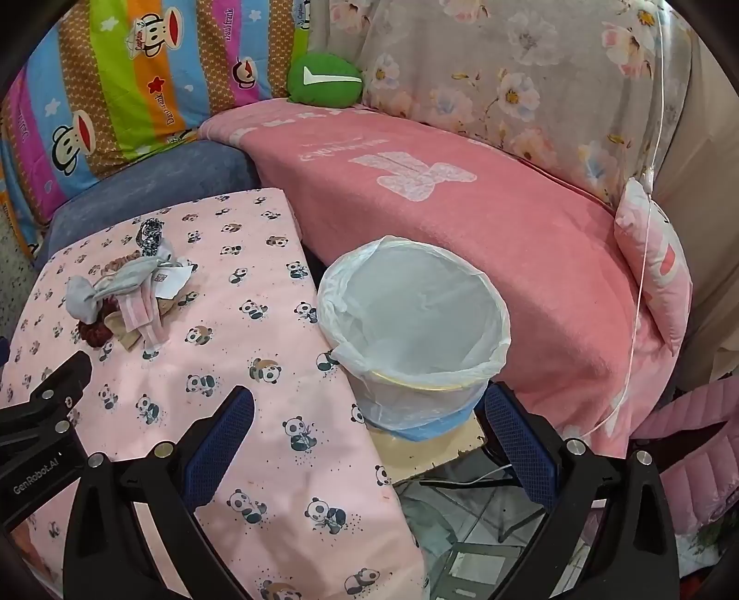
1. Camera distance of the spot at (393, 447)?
18.4 inches
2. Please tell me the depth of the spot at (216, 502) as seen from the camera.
7.2 inches
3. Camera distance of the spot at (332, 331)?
11.8 inches
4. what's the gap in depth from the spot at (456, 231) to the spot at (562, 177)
11.4 inches
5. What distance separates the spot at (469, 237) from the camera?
16.8 inches
